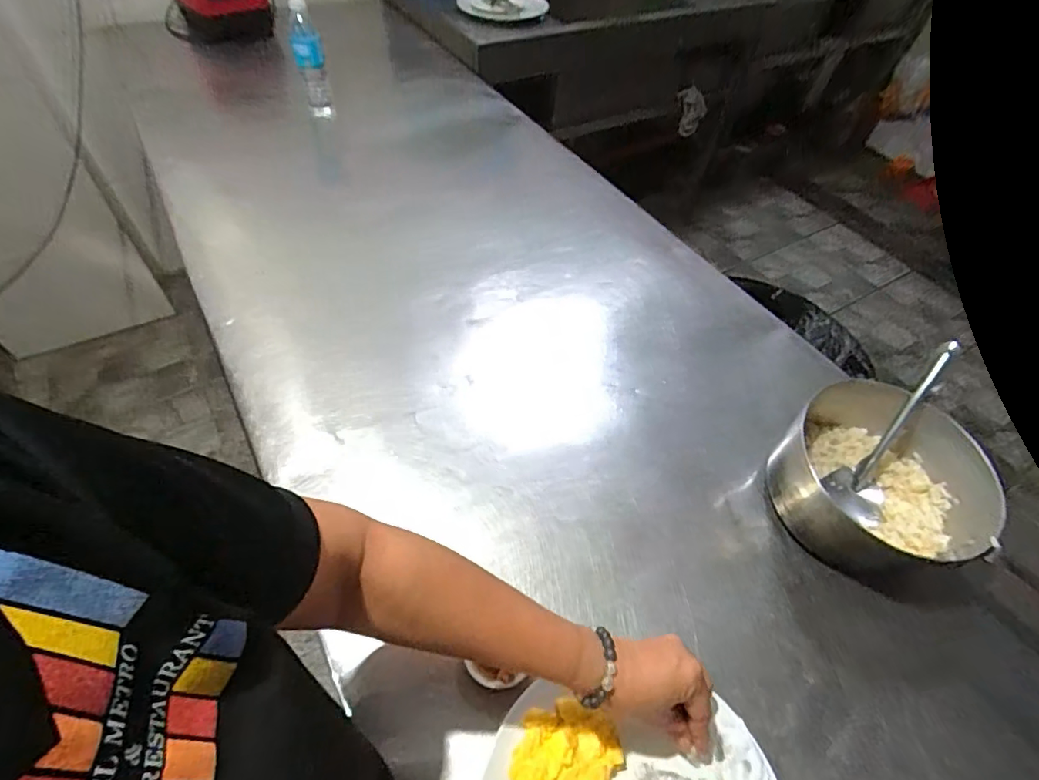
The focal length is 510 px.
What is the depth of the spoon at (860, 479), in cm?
60.9
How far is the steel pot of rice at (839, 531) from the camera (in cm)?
61.5
